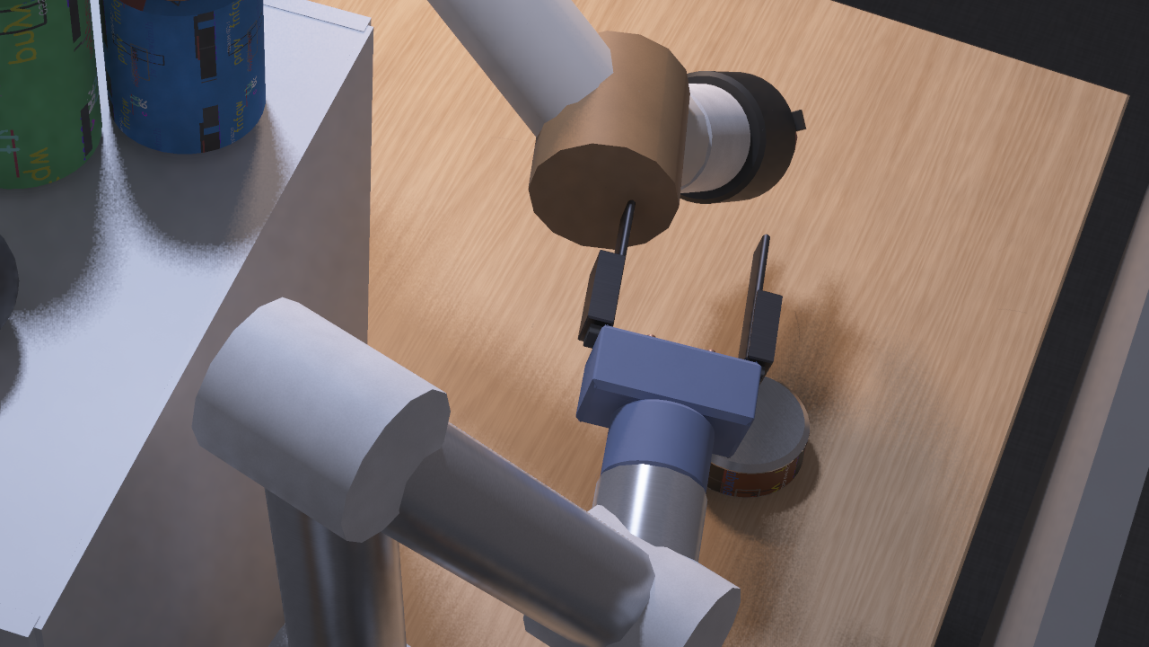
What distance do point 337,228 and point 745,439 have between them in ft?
1.165

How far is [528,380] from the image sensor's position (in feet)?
5.391

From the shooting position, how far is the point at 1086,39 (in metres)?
3.297

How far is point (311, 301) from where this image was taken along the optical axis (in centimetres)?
134.5

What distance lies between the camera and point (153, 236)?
1.199 meters

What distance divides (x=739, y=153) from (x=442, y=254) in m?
0.282

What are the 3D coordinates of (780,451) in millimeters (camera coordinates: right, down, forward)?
(133, 83, 1576)

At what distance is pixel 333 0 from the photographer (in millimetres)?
1874

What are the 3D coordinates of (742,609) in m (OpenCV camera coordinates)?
(0.106, 0.180, 1.535)

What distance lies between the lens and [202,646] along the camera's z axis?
4.337ft

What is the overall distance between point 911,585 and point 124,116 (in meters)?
0.616

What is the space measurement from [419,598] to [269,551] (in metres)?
0.142

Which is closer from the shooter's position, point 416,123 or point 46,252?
point 46,252

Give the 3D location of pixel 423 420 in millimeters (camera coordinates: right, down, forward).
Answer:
(-66, 42, 1070)

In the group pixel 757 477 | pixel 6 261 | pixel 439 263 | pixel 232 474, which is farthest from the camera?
pixel 439 263

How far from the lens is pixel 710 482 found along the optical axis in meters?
1.585

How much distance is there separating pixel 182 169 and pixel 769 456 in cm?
49.8

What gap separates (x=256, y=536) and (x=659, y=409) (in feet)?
0.811

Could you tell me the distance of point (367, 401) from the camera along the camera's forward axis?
104.4 cm

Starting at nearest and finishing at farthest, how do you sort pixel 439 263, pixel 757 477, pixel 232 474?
pixel 232 474 < pixel 757 477 < pixel 439 263

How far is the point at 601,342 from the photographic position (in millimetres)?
1315

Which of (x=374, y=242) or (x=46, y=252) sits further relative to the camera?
(x=374, y=242)

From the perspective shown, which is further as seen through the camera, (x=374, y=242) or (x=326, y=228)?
(x=374, y=242)
